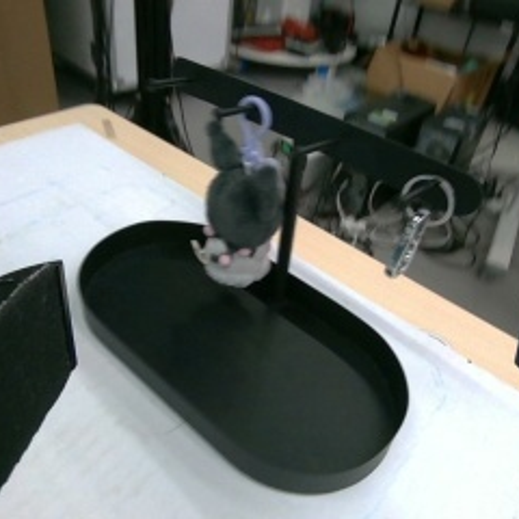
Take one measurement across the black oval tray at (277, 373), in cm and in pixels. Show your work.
Physical span ≈ 29.3 cm
Opposite edges: (88, 253), (385, 451)
Span in pixels = sqrt((385 - 88)^2 + (451 - 253)^2) = 357 px
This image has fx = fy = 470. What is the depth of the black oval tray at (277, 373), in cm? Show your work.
Distance = focal length * physical span / span in pixels = 470 * 29.3 / 357 = 38.6 cm
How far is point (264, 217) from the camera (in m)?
0.34
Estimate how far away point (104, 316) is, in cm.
39.7
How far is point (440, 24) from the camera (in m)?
2.53
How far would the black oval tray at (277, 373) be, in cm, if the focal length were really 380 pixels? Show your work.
Distance = focal length * physical span / span in pixels = 380 * 29.3 / 357 = 31.2 cm
